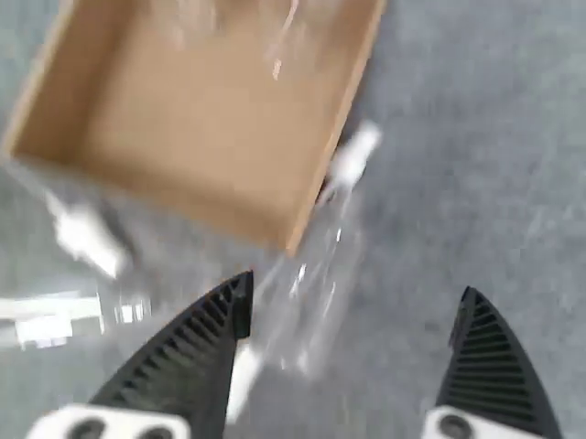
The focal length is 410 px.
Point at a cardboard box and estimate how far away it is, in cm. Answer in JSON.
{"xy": [184, 128], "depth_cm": 26.4}
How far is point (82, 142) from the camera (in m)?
0.255
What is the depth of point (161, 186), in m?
0.257
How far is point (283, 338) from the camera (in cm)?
25.8
